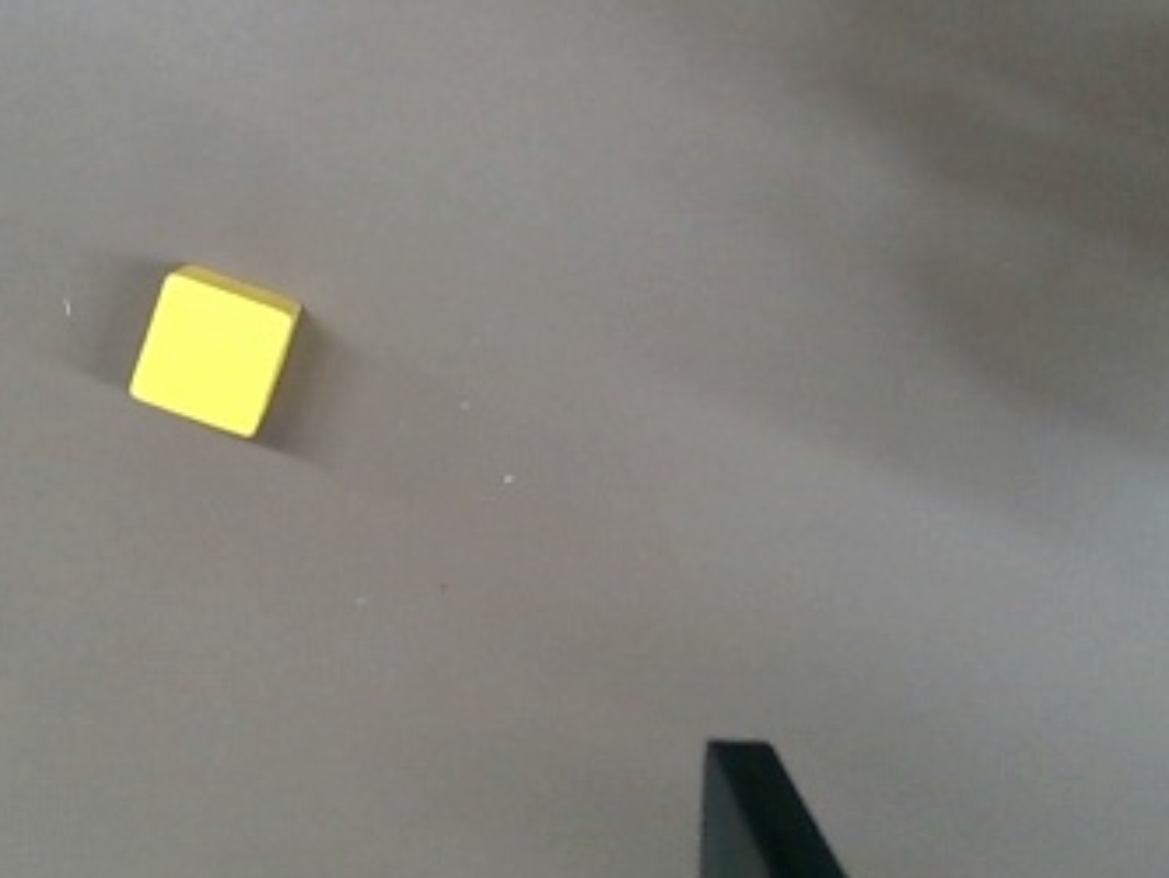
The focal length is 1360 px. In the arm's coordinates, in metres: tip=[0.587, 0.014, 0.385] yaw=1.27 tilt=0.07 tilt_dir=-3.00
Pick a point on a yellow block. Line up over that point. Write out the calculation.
Yellow block: pixel (215, 344)
Spot straight below the gripper: (402, 379)
Gap right in the picture ≈ -0.069 m
Gap up in the picture ≈ 0.019 m
Picture right, in the arm's axes = (cos(yaw), sin(yaw)) = (cos(1.27), sin(1.27)) = (0.296, 0.955)
Picture up, in the arm's axes = (-sin(yaw), cos(yaw)) = (-0.955, 0.296)
Move = gap right × picture right + gap up × picture up = -0.069 × (0.296, 0.955) + 0.019 × (-0.955, 0.296) = (-0.039, -0.060) m
Target = tip + move = (0.587, 0.014) + (-0.039, -0.060) = (0.548, -0.046) m
Distance to move = √((-0.039)² + (-0.060)²) = 0.072 m
Lined up before the move (within 0.02 m)? 0.072 ≥ 0.02, so no
